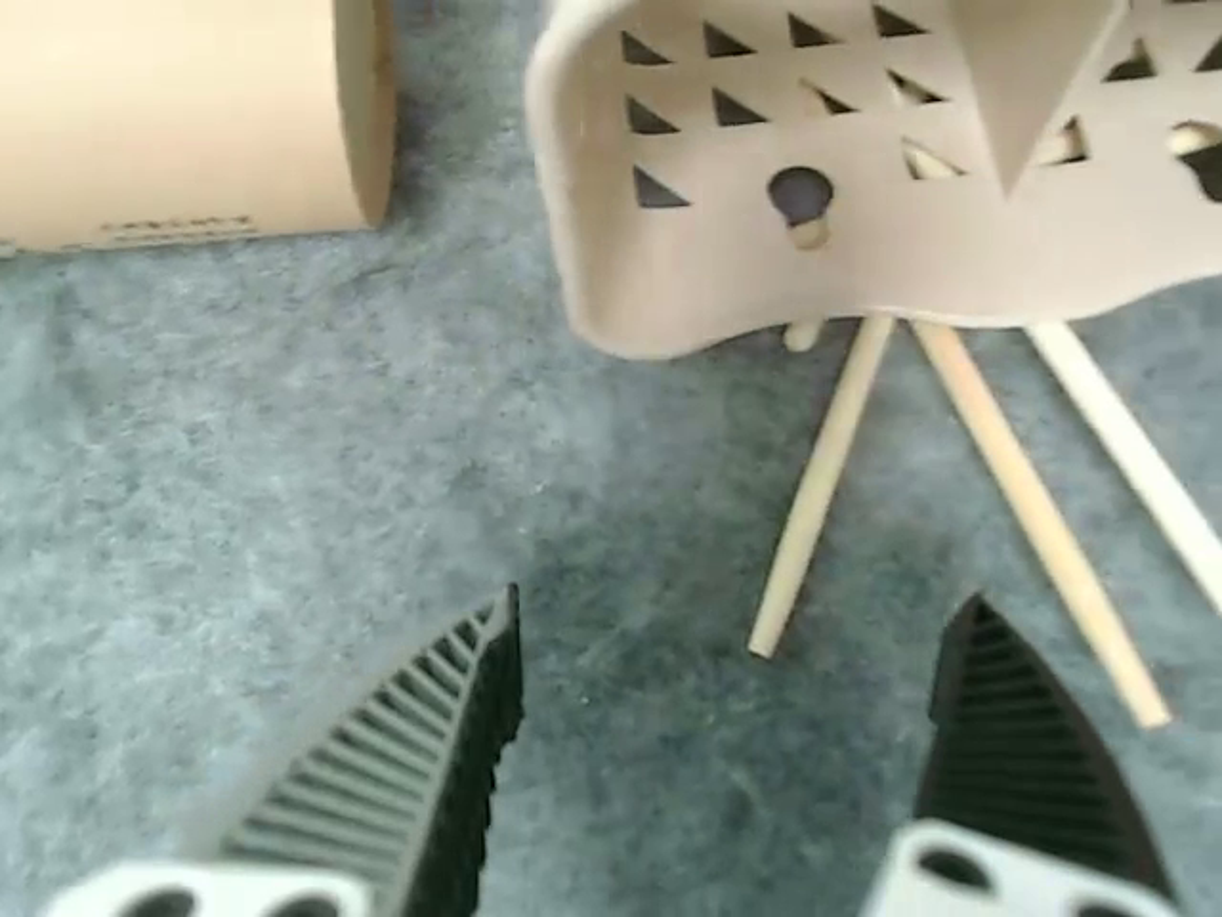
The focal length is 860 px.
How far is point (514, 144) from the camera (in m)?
0.156
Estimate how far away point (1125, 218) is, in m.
0.144
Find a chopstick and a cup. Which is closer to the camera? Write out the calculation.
Chopstick: at (823, 478), depth ≈ 14.1 cm
Cup: at (189, 113), depth ≈ 11.7 cm
Compare the depths: 11.7 < 14.1
Answer: cup
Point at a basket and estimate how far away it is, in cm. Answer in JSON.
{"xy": [915, 270], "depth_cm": 14.3}
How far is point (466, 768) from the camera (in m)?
0.094
